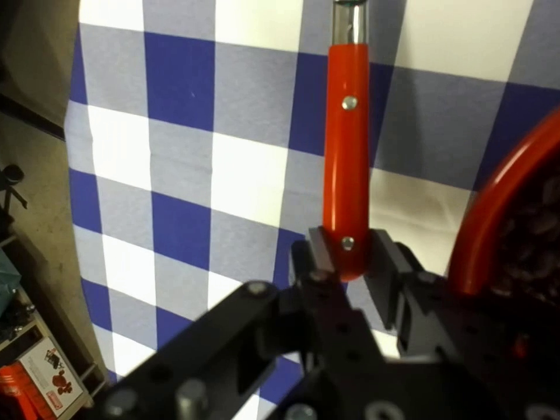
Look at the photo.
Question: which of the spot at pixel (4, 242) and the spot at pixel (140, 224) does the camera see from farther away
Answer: the spot at pixel (4, 242)

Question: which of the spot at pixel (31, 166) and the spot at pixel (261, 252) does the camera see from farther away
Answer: the spot at pixel (31, 166)

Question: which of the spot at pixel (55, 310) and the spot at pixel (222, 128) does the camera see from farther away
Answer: the spot at pixel (55, 310)

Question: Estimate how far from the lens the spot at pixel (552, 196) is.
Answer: 14.4 cm

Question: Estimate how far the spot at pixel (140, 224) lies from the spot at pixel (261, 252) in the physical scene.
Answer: 8.3 cm

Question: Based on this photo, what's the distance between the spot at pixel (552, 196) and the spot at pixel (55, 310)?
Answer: 189.6 cm

